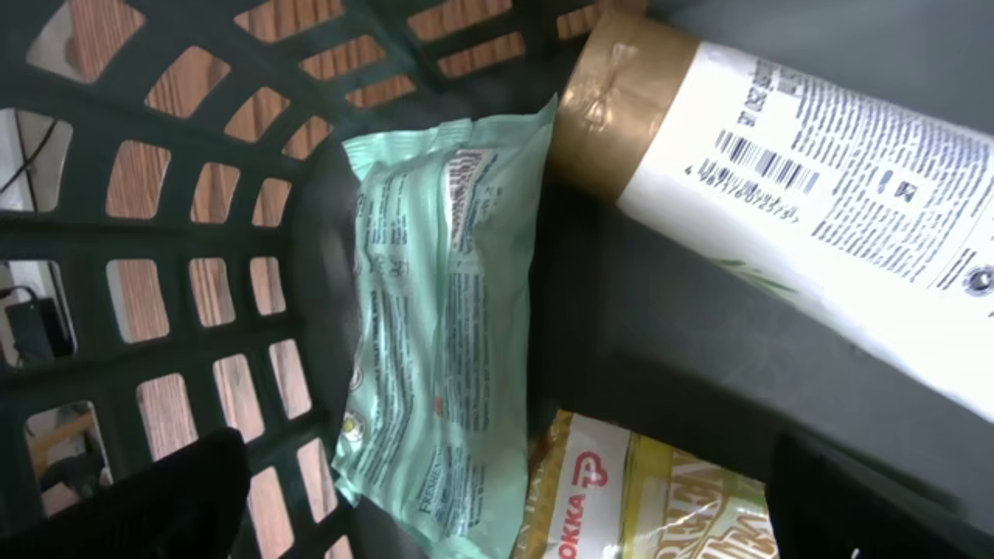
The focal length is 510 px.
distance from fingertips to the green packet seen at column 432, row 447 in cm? 5.8 centimeters
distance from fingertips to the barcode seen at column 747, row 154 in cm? 9.2 centimeters
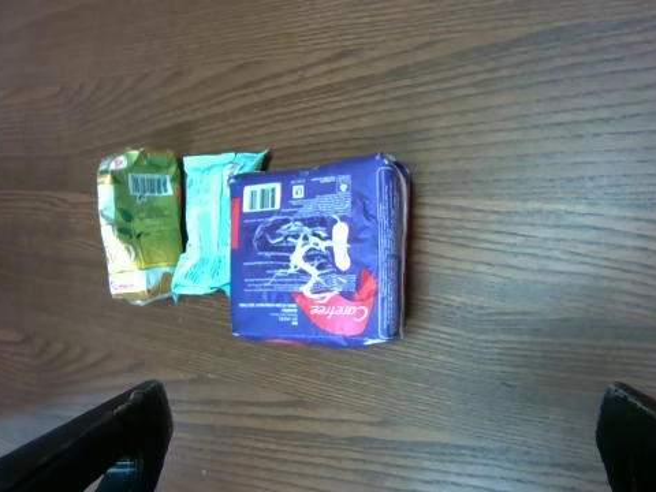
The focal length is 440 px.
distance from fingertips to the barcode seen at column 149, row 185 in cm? 32.2 centimeters
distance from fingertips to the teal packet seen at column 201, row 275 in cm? 30.4 centimeters
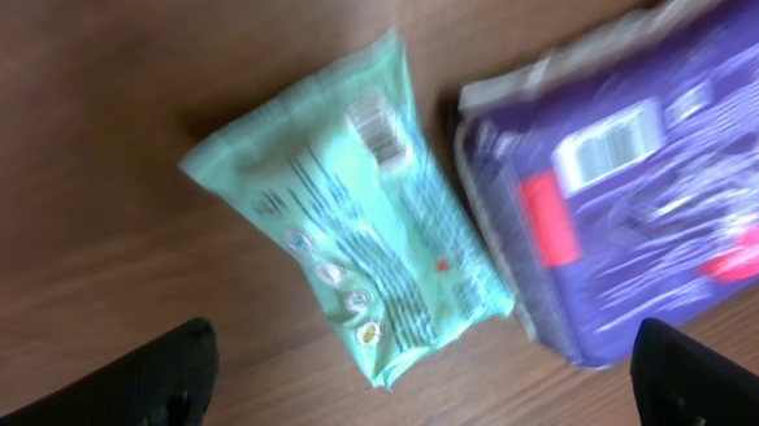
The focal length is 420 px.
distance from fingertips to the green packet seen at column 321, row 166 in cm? 7.4 centimeters
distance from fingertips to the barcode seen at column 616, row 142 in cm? 9.0 centimeters
